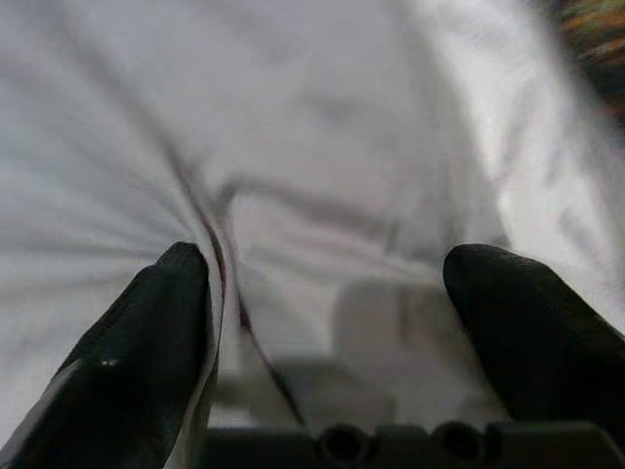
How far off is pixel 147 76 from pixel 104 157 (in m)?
0.024

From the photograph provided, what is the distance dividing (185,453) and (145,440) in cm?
1.3

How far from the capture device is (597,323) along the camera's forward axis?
6.4 cm

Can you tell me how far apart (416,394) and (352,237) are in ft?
0.126

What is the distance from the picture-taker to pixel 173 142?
0.331 ft

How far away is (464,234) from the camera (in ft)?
0.342

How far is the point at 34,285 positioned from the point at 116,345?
1.93 inches

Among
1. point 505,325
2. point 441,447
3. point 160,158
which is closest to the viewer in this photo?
point 441,447

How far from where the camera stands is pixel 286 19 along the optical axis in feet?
0.347

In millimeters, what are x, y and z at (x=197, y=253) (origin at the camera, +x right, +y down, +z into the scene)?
(-25, 5, 88)

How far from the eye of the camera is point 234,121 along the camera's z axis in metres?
0.102

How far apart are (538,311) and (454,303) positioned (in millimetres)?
29

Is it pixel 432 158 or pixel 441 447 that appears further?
pixel 432 158

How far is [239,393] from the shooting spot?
0.084m

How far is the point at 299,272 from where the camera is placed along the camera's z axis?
95 mm

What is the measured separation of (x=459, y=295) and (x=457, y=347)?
0.040 feet

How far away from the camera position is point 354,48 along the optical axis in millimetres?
107

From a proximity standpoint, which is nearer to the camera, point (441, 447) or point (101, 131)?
point (441, 447)

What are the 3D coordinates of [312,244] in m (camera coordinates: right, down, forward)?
(0.000, 0.003, 0.097)

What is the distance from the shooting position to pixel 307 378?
0.288 ft

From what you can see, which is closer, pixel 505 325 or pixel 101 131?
pixel 505 325

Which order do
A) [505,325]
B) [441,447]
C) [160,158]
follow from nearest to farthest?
[441,447], [505,325], [160,158]

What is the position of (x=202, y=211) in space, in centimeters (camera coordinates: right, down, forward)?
(-2.6, -0.5, 9.6)
